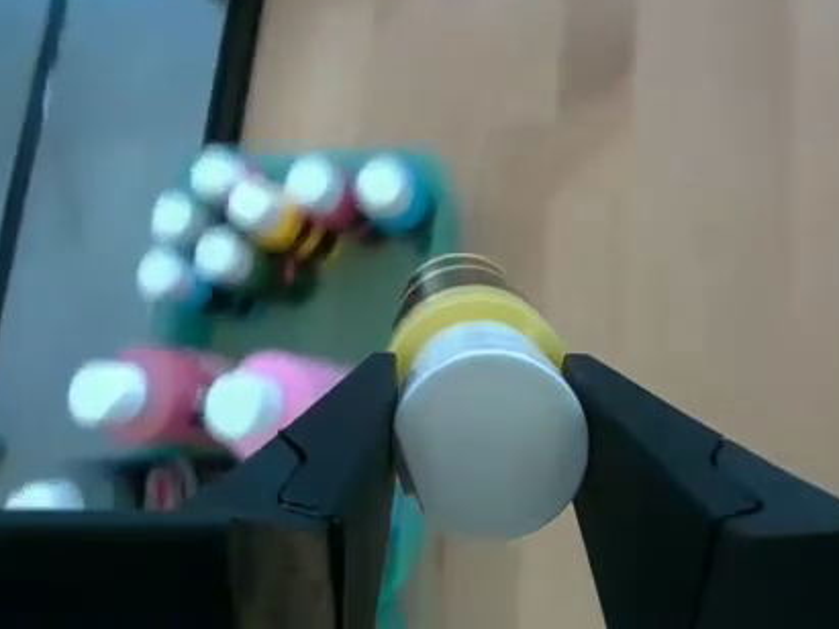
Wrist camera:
<question>Looking at the picture, what's the actual width of the cap at [111, 384]? Report lengths in centimetres. Tell me briefly.</question>
<answer>Best guess: 3.5 centimeters.</answer>
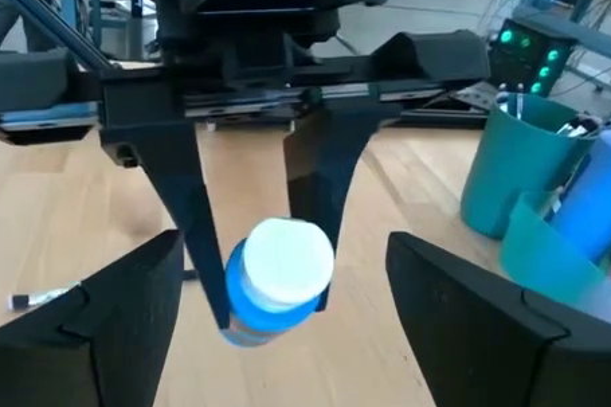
<question>Looking at the picture, what's the actual width of the white cap at [288, 253]? Report lengths in centimetres. Tell me briefly.</question>
<answer>Best guess: 2.6 centimeters.</answer>
